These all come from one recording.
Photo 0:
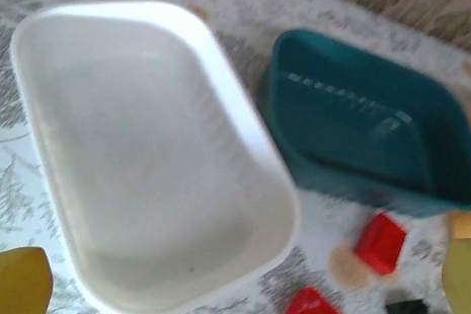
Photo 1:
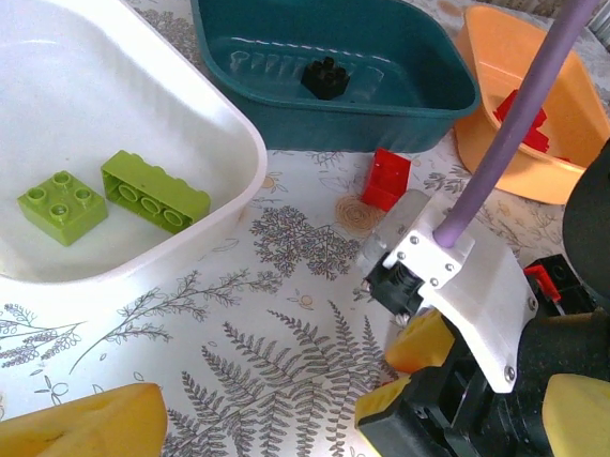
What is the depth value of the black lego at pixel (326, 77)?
Its depth is about 380 mm.
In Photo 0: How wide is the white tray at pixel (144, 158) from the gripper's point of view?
Around 162 mm, I'd say.
